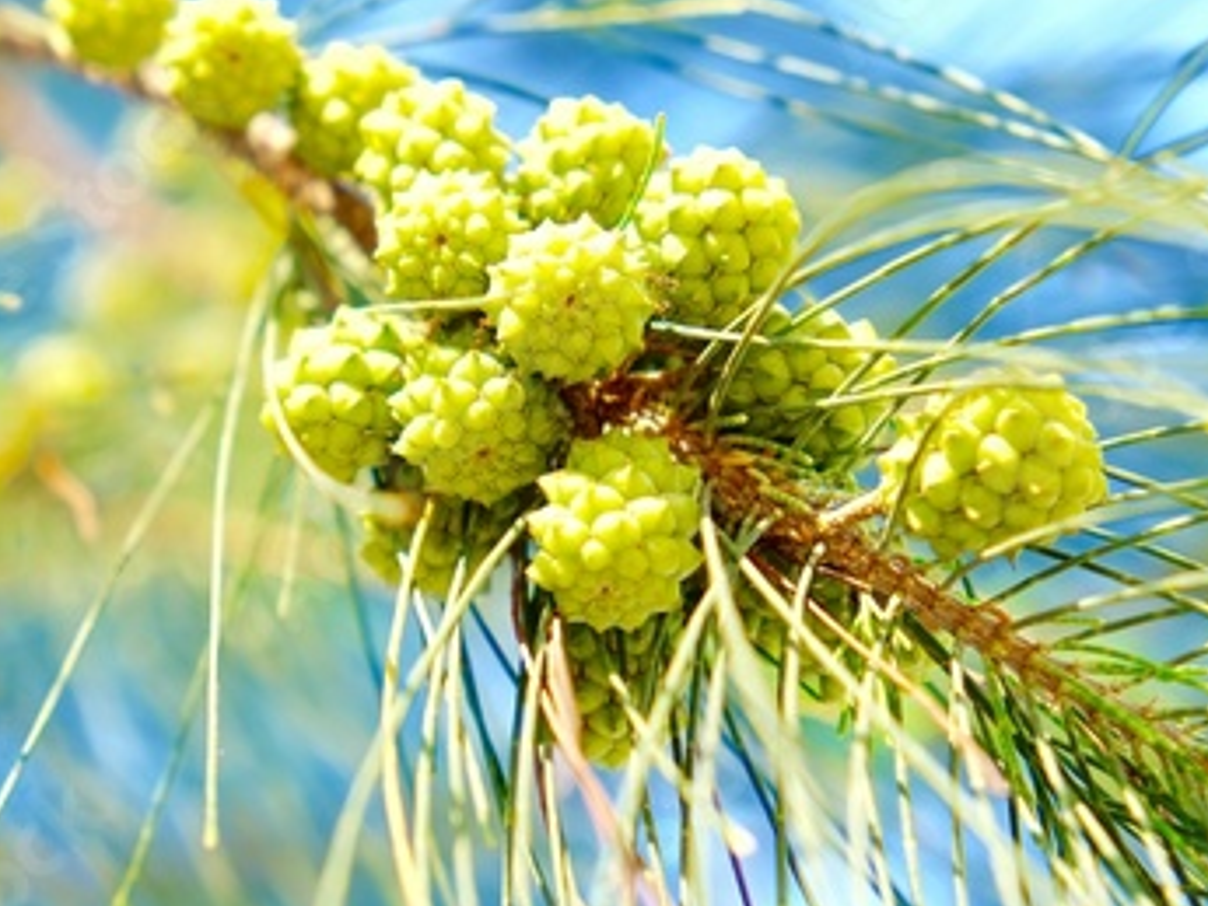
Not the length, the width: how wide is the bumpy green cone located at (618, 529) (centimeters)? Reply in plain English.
In reality, the bumpy green cone located at (618, 529) is 1.2 cm wide.
